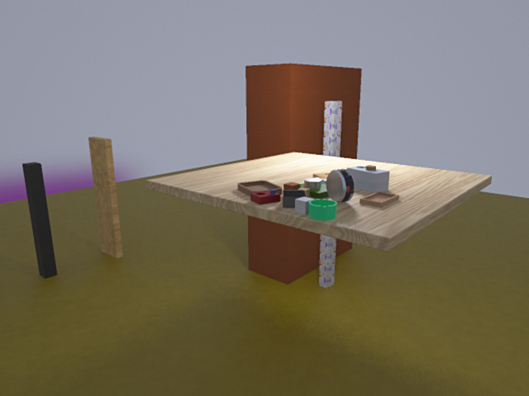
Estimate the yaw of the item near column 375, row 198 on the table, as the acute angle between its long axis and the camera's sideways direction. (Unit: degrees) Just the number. 49
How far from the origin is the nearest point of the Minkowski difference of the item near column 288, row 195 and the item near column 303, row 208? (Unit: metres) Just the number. 0.01
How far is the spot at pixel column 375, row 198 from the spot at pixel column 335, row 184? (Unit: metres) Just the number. 0.12
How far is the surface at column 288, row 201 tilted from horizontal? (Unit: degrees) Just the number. 89
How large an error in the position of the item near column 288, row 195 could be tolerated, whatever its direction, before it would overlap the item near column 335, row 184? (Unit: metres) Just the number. 0.06
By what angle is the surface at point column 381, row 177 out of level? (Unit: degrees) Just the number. 89
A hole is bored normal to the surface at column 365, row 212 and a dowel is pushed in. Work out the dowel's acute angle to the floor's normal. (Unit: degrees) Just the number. 0
